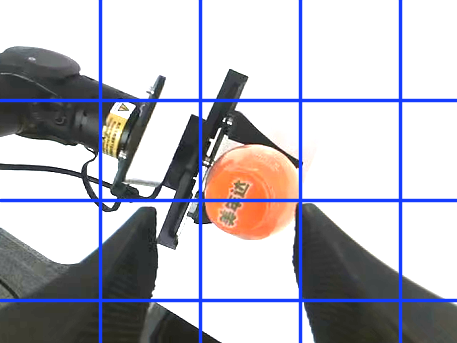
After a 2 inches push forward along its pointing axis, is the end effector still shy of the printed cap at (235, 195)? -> No.
